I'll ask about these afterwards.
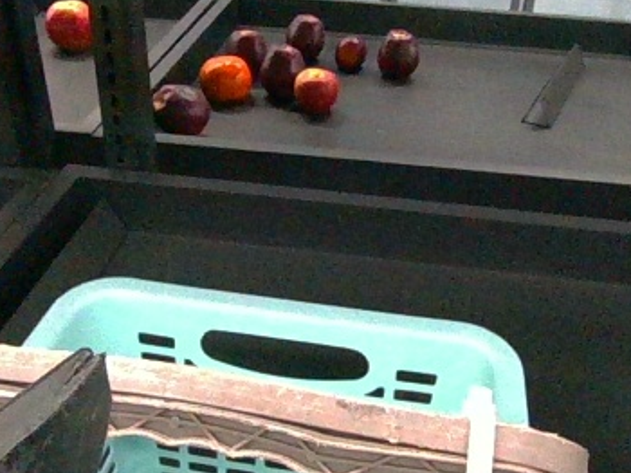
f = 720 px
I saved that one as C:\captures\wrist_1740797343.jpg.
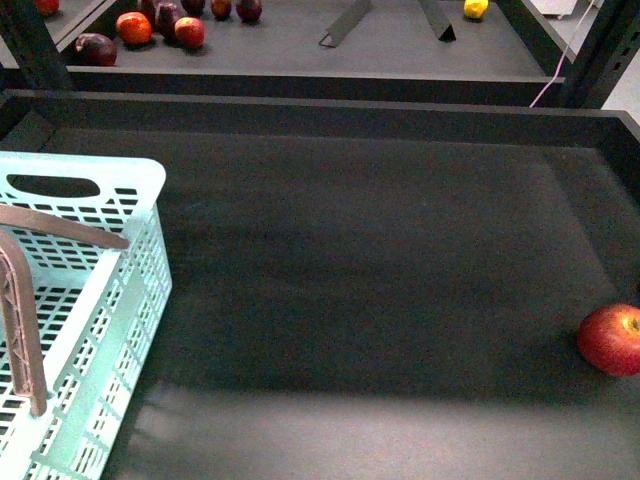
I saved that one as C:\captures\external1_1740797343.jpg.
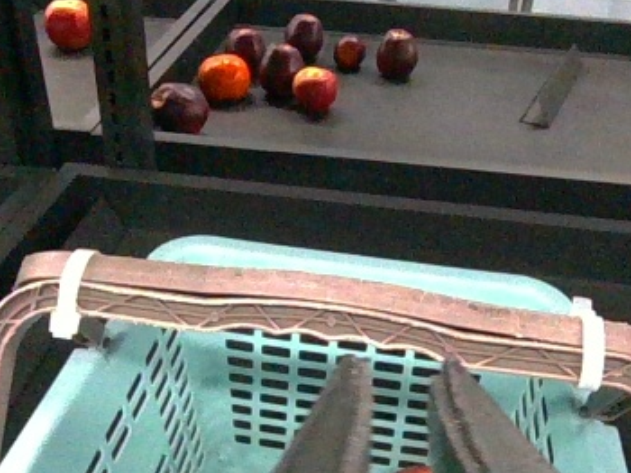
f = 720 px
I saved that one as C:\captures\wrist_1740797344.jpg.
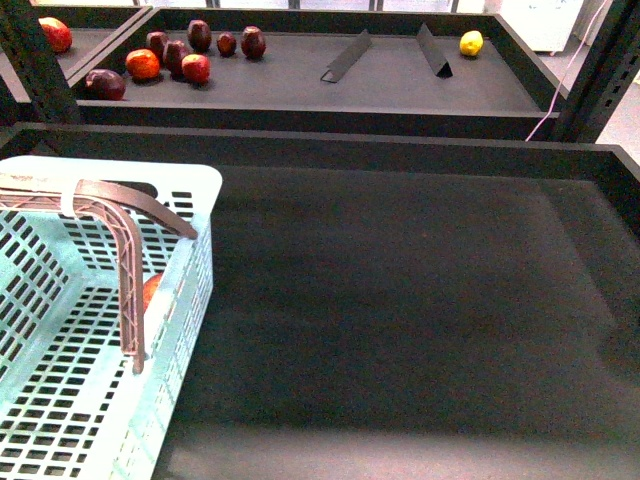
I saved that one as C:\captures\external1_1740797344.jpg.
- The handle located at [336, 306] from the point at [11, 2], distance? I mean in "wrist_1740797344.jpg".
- 71.5 cm
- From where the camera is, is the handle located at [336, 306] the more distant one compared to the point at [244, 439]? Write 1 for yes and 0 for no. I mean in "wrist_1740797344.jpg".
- 0
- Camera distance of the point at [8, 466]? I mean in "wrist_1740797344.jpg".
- 34.4 cm
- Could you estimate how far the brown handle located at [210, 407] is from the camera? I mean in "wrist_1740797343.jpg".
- 24.8 cm
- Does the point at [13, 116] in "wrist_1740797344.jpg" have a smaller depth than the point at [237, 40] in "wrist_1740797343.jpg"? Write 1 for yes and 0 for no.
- 1
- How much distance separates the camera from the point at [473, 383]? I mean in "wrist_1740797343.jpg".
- 43.9 cm
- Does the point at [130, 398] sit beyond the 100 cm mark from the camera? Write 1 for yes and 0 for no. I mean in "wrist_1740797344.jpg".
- 0
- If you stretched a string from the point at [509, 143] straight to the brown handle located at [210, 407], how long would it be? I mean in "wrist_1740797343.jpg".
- 96.2 cm
